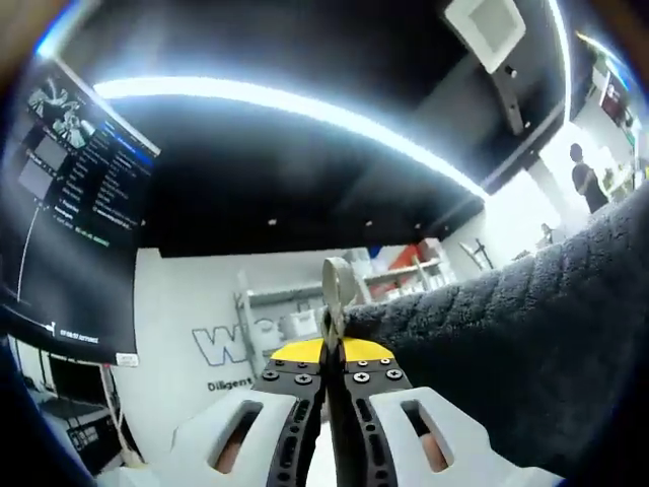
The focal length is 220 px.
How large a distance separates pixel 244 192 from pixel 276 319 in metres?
1.602

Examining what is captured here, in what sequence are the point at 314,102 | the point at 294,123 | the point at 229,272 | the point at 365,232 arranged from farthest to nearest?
the point at 365,232, the point at 229,272, the point at 294,123, the point at 314,102

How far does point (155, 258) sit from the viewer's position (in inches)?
80.60

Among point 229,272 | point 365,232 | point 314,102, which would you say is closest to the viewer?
point 314,102

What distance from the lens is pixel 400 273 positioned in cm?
353.8

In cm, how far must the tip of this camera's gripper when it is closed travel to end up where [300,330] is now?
208.7

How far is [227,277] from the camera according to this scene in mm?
2578

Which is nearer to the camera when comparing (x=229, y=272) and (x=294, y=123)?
(x=294, y=123)

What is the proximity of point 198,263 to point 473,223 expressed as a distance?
21.217 ft

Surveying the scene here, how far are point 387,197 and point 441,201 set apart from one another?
1.564 m

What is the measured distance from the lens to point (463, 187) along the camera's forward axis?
372.7cm

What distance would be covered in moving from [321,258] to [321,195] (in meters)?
1.307

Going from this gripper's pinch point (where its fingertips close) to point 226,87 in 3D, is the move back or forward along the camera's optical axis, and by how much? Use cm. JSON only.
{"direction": "forward", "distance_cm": 82.0}

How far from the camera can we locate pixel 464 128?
2.426m

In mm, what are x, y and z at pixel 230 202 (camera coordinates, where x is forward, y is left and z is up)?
(2116, 1051, 424)

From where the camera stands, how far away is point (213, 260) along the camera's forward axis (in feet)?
8.458

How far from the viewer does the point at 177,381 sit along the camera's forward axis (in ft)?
4.958

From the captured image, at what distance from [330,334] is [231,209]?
239.2cm

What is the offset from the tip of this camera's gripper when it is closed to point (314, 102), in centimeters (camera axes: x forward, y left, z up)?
(126.4, 10.0, 110.8)

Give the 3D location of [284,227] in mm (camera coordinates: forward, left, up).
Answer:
(2818, 585, 188)

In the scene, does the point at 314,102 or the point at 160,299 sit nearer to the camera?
the point at 314,102

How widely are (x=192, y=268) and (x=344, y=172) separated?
224.6cm

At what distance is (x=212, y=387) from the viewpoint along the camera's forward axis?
5.656ft

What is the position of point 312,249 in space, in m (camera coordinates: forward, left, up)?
(3.463, 0.251, -0.116)

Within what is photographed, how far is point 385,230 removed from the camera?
4.003 m

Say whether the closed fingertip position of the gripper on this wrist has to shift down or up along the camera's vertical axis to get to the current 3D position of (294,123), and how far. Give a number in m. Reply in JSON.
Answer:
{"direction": "up", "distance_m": 1.091}
